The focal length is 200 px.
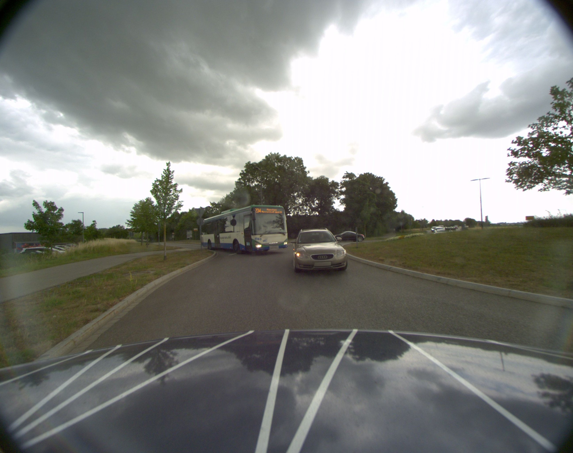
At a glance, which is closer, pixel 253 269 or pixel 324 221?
pixel 253 269

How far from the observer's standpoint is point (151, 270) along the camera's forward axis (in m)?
8.94

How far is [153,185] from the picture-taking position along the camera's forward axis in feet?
33.4

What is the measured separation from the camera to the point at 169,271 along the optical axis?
322 inches

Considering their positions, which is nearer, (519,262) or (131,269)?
(519,262)

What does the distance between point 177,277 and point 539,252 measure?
12.2 meters

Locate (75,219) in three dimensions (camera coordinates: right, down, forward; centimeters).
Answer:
(-6287, -278, 5972)

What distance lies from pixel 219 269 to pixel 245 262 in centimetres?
166

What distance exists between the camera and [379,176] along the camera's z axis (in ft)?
148

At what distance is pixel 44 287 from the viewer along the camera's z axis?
645 centimetres

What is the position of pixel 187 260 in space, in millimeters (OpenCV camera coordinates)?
(-5700, 1824, 11485)

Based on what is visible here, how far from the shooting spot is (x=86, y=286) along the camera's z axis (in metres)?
6.25

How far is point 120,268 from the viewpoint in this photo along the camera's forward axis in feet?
30.9

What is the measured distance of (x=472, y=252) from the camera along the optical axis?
7333 mm

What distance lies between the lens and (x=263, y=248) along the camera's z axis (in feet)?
38.3

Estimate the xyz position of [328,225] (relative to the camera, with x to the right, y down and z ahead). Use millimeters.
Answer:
(7628, -582, 37867)

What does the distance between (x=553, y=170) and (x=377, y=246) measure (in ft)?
27.7

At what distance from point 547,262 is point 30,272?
64.2 ft

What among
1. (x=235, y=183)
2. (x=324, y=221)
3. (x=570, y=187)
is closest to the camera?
(x=570, y=187)

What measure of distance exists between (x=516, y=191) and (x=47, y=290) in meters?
21.4

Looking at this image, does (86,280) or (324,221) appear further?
(324,221)

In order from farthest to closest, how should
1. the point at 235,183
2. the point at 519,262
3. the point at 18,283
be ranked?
the point at 235,183 → the point at 18,283 → the point at 519,262

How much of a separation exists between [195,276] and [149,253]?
14.1 meters
